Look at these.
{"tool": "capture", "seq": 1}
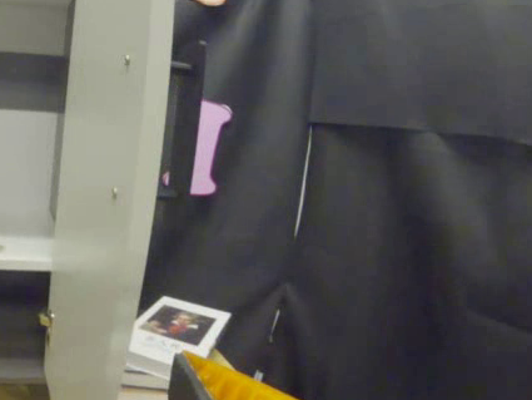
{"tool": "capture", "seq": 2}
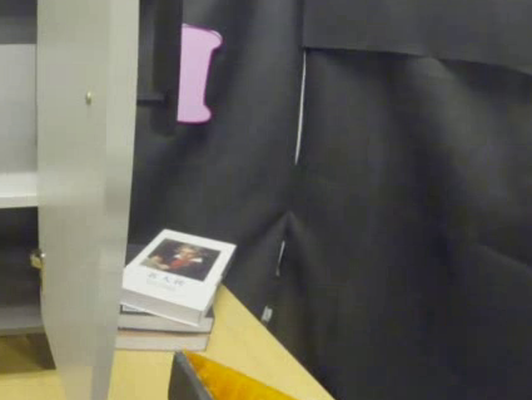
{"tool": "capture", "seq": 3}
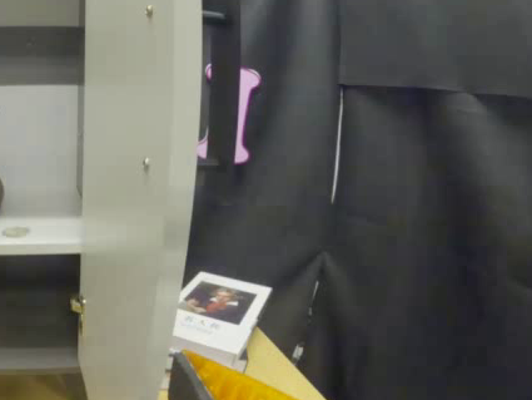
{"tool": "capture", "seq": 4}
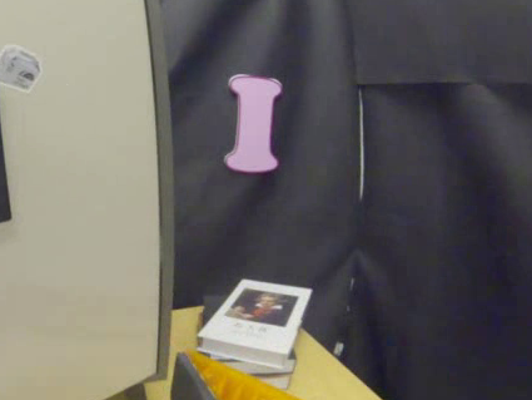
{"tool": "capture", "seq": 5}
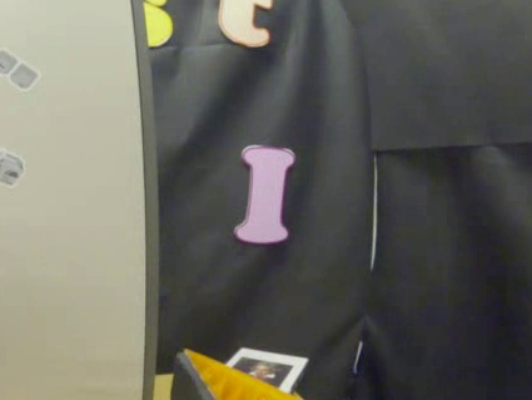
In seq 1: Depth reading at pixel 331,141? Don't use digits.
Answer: Four feet
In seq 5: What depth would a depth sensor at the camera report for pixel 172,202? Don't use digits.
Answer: Three feet
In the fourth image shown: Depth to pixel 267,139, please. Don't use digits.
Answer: Four feet
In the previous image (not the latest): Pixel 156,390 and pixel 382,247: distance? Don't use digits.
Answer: Three feet
